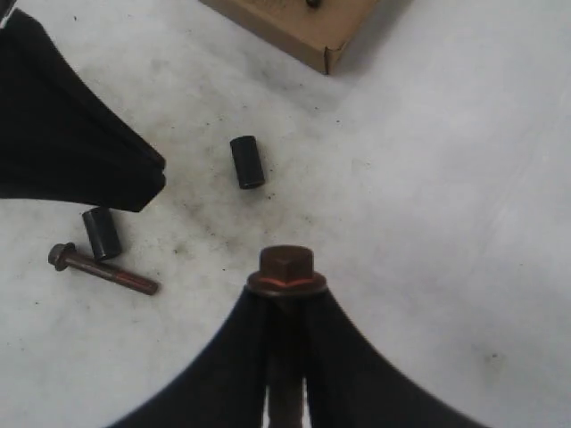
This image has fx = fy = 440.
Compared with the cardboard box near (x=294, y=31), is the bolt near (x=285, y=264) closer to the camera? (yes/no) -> Yes.
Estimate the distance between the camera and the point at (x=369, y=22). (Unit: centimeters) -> 31.5
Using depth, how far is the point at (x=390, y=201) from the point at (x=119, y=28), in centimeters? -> 23.6
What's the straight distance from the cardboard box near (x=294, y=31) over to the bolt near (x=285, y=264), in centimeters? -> 20.9
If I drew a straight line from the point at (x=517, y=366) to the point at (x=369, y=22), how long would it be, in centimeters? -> 24.9
